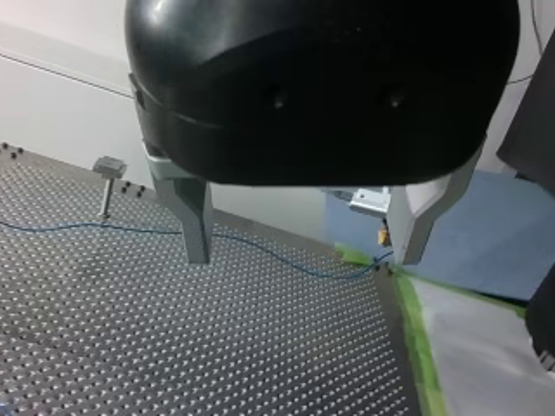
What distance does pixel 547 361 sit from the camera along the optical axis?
3.303 feet

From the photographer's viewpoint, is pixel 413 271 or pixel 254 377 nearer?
pixel 254 377

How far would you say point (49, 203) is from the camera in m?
0.889

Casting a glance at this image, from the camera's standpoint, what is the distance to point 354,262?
1066 mm

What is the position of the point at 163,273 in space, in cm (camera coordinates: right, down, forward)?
(-17.9, 10.2, 82.2)

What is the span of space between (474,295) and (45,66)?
1219mm

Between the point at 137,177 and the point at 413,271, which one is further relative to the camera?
the point at 137,177

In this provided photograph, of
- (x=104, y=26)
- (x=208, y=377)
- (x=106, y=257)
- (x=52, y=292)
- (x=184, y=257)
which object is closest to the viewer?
(x=208, y=377)

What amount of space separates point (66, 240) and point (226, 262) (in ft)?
0.857

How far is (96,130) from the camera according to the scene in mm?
1481

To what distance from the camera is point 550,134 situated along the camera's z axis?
1471mm

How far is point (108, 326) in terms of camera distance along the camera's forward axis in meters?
0.678

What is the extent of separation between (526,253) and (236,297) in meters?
0.758

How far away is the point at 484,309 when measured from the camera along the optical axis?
3.549ft

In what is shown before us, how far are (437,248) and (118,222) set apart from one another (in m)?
0.712

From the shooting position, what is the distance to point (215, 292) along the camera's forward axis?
0.823 meters

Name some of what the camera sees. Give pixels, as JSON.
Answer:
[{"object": "cable", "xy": [47, 227]}]

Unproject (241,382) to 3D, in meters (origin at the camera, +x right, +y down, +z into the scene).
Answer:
(-0.045, 0.223, 0.667)
